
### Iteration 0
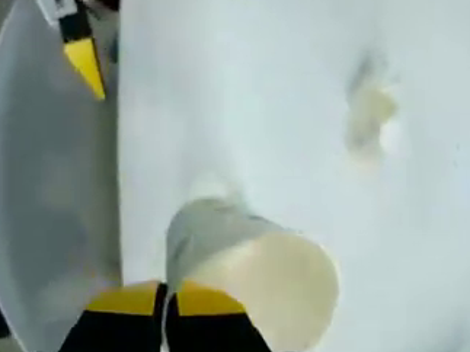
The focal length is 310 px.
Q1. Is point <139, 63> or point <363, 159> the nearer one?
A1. point <139, 63>


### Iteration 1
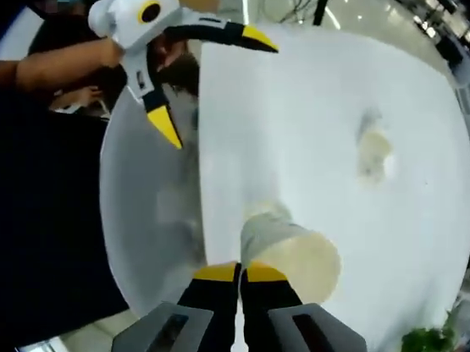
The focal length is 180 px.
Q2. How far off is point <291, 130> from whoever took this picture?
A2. ~33.9cm

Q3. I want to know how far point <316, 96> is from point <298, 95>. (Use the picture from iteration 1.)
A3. ~4.4cm

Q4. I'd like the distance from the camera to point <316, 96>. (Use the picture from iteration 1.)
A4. ~34.0cm


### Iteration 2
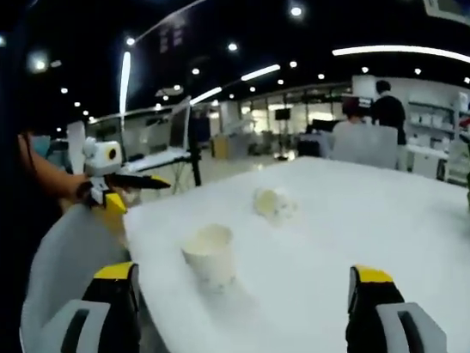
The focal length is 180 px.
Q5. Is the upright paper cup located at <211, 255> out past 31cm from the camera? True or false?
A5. false

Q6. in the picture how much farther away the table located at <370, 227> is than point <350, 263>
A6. ~9.0cm


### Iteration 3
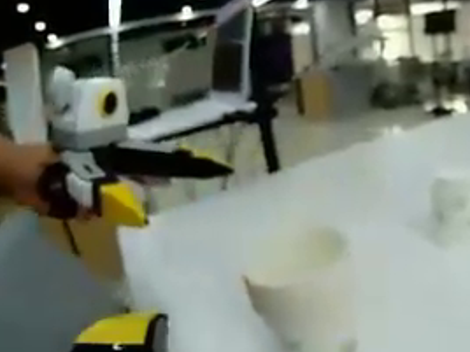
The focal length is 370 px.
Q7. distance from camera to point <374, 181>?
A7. ~61.4cm


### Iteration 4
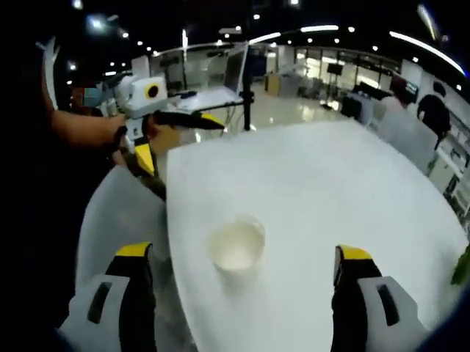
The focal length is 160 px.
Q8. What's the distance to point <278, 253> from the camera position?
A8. ~26.8cm

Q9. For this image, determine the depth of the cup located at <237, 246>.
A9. ~18.2cm

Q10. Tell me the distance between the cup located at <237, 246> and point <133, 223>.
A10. ~22.8cm

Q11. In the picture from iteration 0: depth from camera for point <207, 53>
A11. ~40.7cm

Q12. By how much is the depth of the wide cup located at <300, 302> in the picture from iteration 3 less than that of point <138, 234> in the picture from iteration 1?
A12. 6.3cm

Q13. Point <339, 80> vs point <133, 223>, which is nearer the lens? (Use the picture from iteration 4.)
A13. point <133, 223>

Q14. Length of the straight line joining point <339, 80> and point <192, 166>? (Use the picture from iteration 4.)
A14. ~548.7cm

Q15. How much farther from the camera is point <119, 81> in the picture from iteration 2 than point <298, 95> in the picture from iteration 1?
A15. 312.6cm

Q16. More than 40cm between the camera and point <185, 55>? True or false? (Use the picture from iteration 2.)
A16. true

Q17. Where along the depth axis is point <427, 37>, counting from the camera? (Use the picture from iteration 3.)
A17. ~465.1cm

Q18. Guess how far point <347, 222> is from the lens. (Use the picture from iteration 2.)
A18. ~38.5cm

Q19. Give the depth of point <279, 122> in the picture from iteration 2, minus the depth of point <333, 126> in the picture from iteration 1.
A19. 505.4cm

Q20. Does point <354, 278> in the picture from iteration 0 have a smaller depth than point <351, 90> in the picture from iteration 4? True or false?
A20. true

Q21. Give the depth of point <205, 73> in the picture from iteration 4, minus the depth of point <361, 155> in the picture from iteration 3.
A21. 405.6cm

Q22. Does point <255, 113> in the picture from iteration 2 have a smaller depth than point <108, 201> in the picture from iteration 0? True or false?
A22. false

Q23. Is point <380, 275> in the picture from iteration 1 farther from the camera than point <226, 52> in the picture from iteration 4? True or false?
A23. false

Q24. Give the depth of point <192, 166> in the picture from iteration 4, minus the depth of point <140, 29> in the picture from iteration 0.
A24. 9.9cm

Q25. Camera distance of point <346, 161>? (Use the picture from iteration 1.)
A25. ~31.8cm

